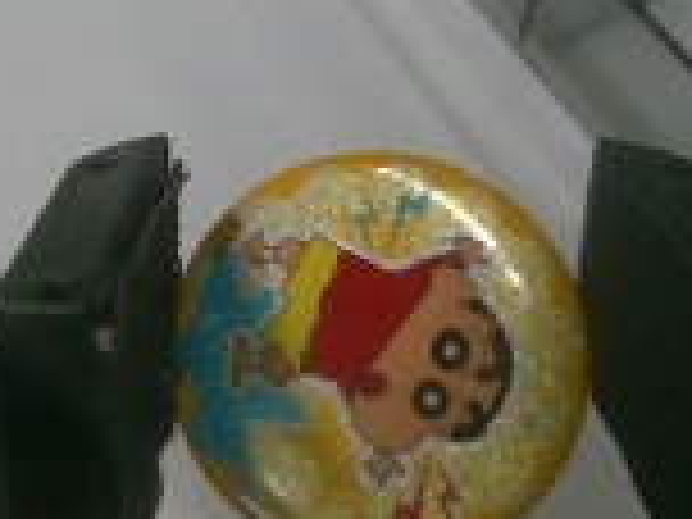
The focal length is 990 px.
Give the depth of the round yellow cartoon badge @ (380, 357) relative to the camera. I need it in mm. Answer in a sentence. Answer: The camera is separated from the round yellow cartoon badge @ (380, 357) by 85mm.
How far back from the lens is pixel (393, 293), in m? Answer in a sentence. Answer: In this image, the depth of pixel (393, 293) is roughly 0.087m.
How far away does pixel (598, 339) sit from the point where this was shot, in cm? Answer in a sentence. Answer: The distance from the camera to pixel (598, 339) is 9.3cm.
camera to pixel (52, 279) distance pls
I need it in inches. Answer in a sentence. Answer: The estimated depth of pixel (52, 279) from the camera is 2.9in.
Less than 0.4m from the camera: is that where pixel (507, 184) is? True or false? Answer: True
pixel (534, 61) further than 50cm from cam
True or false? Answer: False
